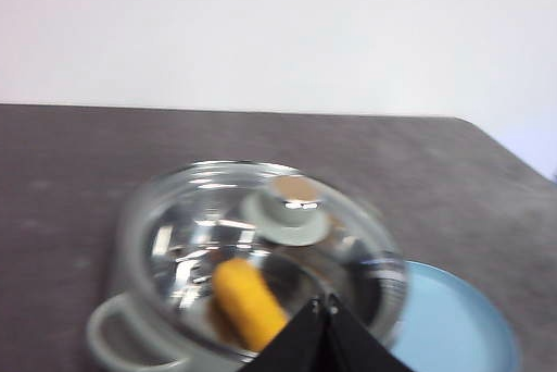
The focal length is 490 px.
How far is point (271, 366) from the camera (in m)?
0.091
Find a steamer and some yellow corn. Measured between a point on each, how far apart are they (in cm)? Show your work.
Steamer: at (186, 243), depth ~ 45.6 cm
Yellow corn: at (248, 301), depth ~ 44.5 cm
Offset across the image ~ 7.9 cm
Depth offset = 45.6 - 44.5 = 1.1 cm
Straight-line distance = sqrt(offset across the image**2 + depth offset**2) = sqrt(7.9**2 + 1.1**2) = 8.0 cm
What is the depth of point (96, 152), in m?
0.670
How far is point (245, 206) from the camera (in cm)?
38.1
